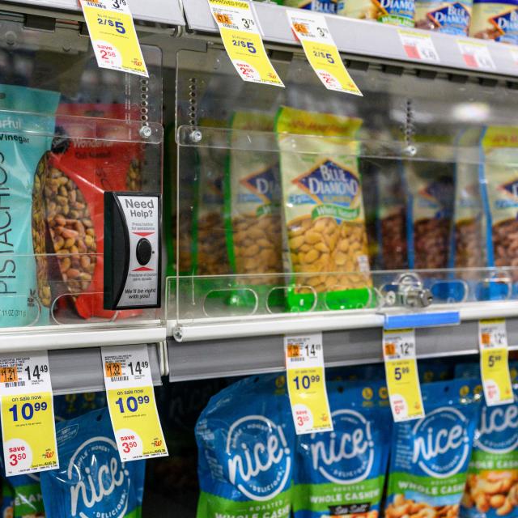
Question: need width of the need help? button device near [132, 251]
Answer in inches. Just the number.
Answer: 2.1

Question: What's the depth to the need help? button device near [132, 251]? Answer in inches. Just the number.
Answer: 40.4

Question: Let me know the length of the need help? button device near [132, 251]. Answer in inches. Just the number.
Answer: 4.4

